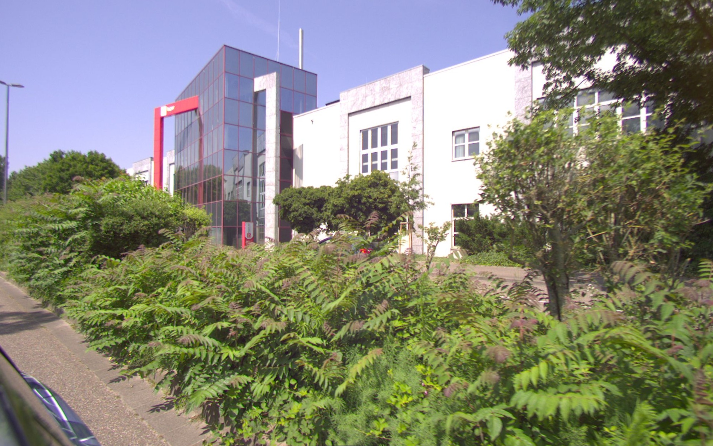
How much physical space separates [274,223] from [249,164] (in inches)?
239

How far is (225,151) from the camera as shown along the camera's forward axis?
3329 cm

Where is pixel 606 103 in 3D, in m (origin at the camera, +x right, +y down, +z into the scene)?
(1.84, -0.83, 2.66)

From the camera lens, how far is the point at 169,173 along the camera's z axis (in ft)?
188

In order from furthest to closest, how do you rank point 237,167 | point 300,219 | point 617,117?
1. point 237,167
2. point 300,219
3. point 617,117

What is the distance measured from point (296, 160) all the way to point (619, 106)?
35.5 metres

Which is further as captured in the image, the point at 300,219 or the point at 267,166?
the point at 267,166

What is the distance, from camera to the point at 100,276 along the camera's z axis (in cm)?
658

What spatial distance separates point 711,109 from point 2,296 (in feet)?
64.2

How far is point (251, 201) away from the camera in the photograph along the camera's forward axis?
3465 centimetres

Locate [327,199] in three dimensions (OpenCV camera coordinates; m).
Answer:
(-1.49, -1.38, 23.70)

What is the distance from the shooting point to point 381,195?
2226cm

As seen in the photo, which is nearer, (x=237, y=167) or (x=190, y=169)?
(x=237, y=167)

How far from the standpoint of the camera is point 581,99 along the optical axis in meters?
2.74

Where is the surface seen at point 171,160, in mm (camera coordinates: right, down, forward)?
(-27306, -9067, 56498)

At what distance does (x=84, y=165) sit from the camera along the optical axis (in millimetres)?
49255

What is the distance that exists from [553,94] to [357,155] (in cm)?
2954

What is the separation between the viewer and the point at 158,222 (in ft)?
23.8

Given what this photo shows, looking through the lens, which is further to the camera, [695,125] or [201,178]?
[201,178]

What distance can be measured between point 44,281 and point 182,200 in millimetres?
3994

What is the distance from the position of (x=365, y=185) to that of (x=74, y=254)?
16589 mm

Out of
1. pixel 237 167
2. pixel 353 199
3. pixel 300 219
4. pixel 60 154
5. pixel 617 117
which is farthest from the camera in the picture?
pixel 60 154

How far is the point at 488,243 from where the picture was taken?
57.9ft
